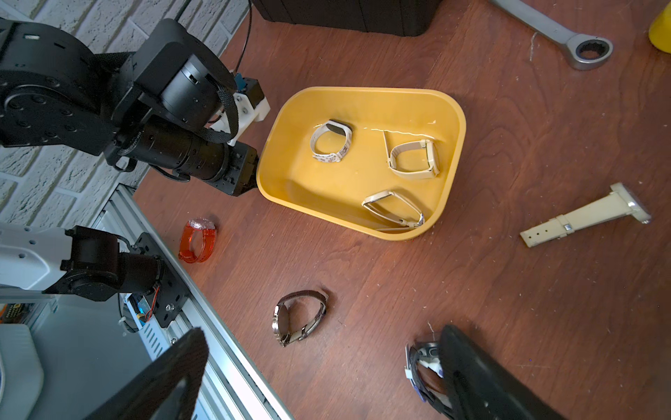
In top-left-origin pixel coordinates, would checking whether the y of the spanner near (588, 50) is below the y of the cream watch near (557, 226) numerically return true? yes
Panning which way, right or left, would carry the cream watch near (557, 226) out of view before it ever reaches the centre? left
